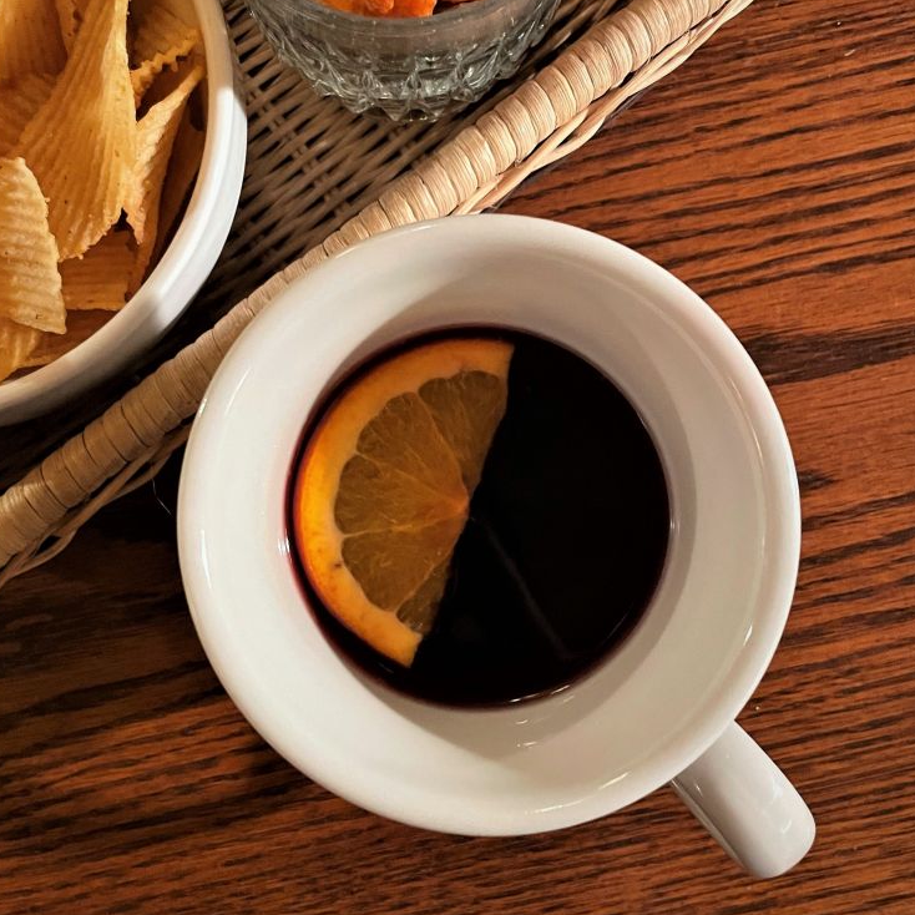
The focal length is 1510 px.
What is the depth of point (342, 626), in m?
0.268
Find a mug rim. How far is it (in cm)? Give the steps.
Position in the image: (252, 638)
Endpoints: (182, 574), (795, 489)
Span in the image = sqrt((795 - 182)^2 + (574 - 489)^2) = 619 px
True span ≈ 9.6 cm
Distance = focal length * true span / span in the image = 1510 * 9.6 / 619 = 23.4 cm
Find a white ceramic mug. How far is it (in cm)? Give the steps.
Position in the image: (627, 688)
Endpoints: (278, 299), (802, 853)
Span in the image = sqrt((802 - 278)^2 + (853 - 299)^2) = 763 px
True span ≈ 12.2 cm
Distance = focal length * true span / span in the image = 1510 * 12.2 / 763 = 24.1 cm
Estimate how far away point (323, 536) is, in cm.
26.9
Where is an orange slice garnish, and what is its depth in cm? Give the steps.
Position in the image: (398, 485)
Endpoints: (348, 627), (448, 338)
Span in the image = sqrt((448 - 348)^2 + (627 - 338)^2) = 306 px
True span ≈ 5.5 cm
Distance = focal length * true span / span in the image = 1510 * 5.5 / 306 = 27.1 cm
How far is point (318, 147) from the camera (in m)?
0.303
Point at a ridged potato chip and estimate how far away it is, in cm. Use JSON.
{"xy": [90, 120], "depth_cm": 27.7}
